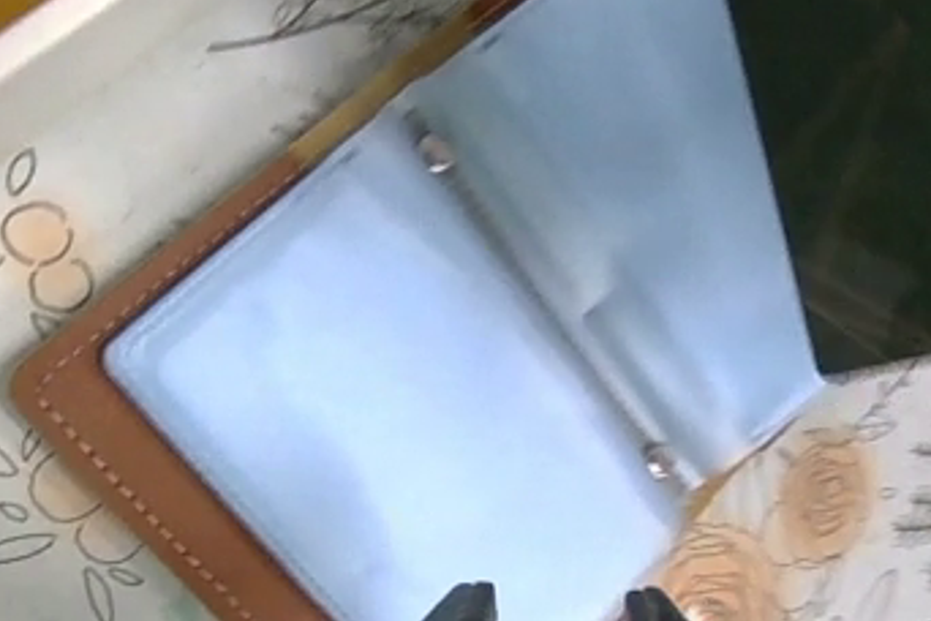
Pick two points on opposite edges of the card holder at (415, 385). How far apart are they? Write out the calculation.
True size ~ 9.7 cm
Opposite edges: (334, 114), (672, 538)
Size in pixels = sqrt((672 - 334)**2 + (538 - 114)**2) = 542 px
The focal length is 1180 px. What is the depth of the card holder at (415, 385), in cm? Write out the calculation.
Distance = focal length * true size / size in pixels = 1180 * 9.7 / 542 = 21.1 cm
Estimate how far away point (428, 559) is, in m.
0.195
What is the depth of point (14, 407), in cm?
16.9
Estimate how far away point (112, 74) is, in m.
0.172
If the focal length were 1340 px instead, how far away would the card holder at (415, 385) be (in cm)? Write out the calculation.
Distance = focal length * true size / size in pixels = 1340 * 9.7 / 542 = 24.0 cm
